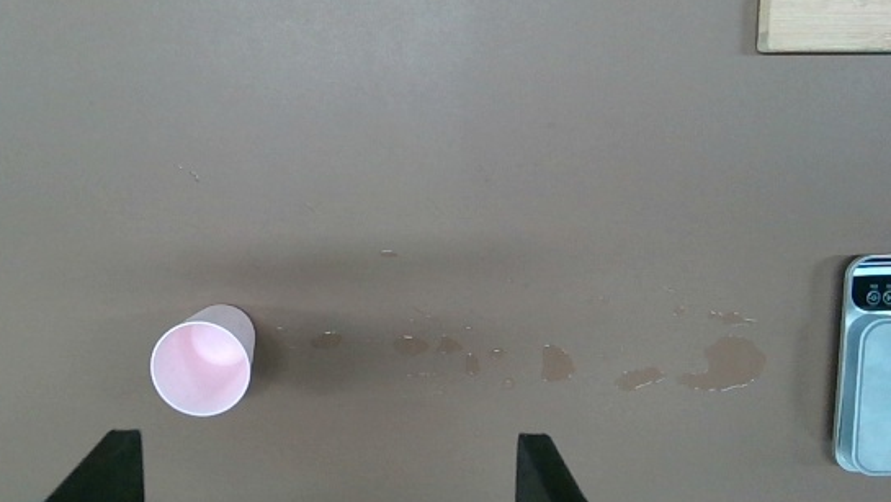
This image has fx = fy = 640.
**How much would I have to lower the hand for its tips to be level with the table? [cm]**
39.6cm

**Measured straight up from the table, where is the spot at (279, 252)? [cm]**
0.0cm

